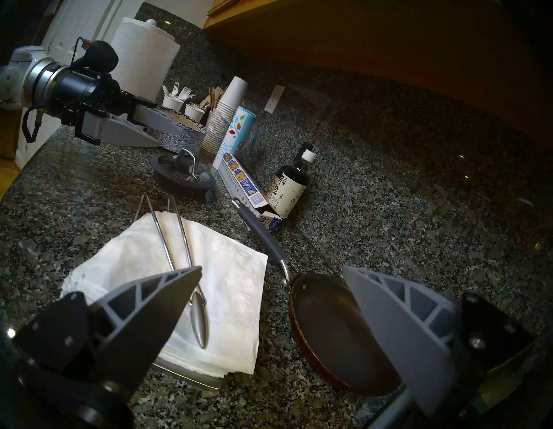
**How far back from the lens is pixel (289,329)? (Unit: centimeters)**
29

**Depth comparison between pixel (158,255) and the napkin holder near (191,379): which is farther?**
pixel (158,255)

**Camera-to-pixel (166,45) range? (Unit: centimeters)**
41

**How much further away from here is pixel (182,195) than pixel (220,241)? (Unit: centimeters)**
15

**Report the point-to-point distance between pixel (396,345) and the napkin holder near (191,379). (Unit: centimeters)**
19

